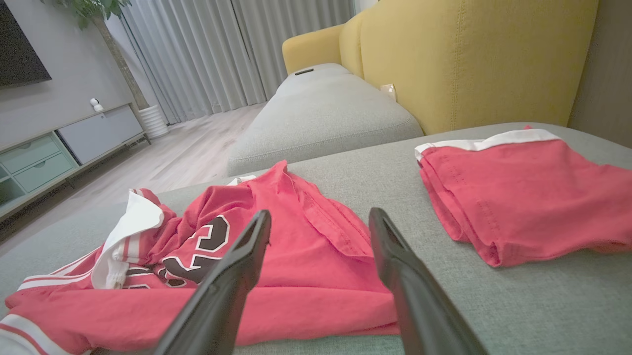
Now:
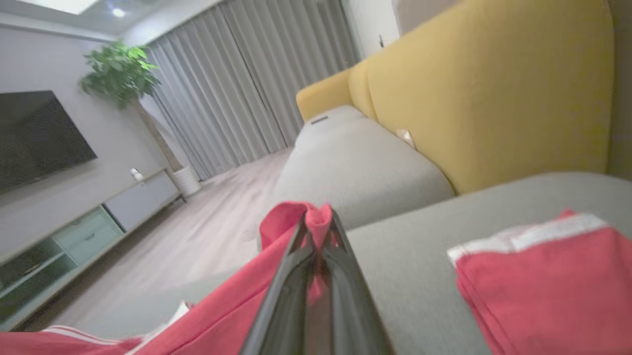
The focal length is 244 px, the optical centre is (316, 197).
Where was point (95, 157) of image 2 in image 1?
[48, 78]
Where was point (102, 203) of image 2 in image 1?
[56, 129]
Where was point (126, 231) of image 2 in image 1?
[82, 165]
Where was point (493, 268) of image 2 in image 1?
[454, 158]
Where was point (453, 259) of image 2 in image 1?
[419, 151]
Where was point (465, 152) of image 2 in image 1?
[443, 100]
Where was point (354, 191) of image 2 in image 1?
[332, 128]
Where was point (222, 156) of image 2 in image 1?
[195, 101]
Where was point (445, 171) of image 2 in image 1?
[421, 122]
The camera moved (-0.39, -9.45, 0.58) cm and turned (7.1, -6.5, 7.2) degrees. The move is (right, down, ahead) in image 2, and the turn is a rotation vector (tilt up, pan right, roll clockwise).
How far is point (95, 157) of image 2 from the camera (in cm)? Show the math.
Same point in image 1: (48, 78)
Lens distortion: too large to triangulate
Depth ≈ 236.3 cm
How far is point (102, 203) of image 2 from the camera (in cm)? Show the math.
Same point in image 1: (56, 129)
Lens distortion: too large to triangulate
Depth ≈ 204.5 cm
